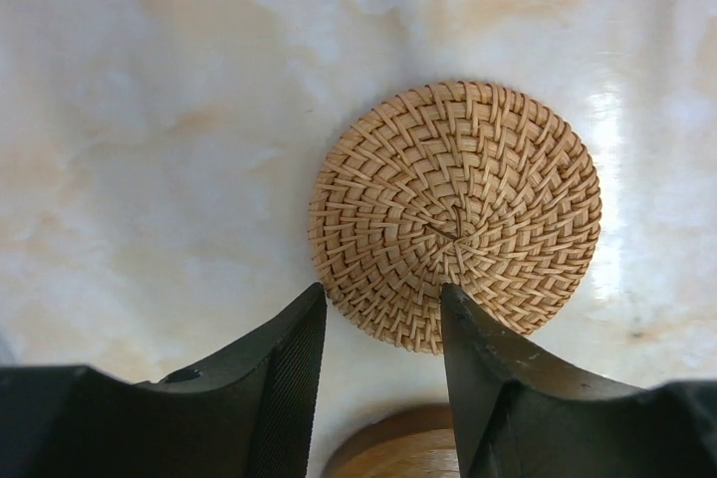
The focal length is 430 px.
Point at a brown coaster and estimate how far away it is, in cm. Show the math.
Position in the image: (455, 199)
Edge pixels: (312, 244), (597, 184)
Size in the image = √((597 − 312)² + (244 − 184)²) = 291 px
Physical size ≈ 9.8 cm
Distance from the camera = focal length × physical size ÷ size in the image = 430 × 9.8 ÷ 291 = 14.5 cm
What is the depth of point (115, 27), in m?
0.125
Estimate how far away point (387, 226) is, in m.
0.144
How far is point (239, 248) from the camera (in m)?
0.151
